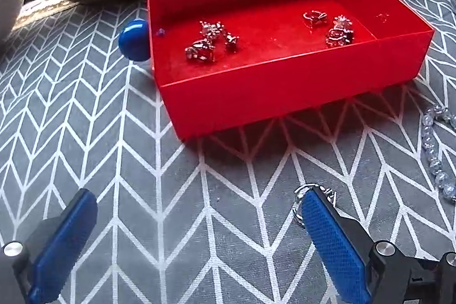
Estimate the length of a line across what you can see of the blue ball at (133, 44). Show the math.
Real size ≈ 3.4 cm
Edges: (132, 20), (135, 62)
Apparent size = √((135 - 132)² + (62 - 20)²) = 42 px
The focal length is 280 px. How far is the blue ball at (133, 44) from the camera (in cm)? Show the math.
Distance from the camera = focal length × real size / apparent size = 280 × 3.4 / 42 = 22.7 cm
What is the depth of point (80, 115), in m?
0.225
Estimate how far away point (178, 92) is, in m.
0.150
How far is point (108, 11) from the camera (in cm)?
35.7
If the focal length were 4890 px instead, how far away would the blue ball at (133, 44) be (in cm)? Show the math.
Distance from the camera = focal length × real size / apparent size = 4890 × 3.4 / 42 = 395.9 cm
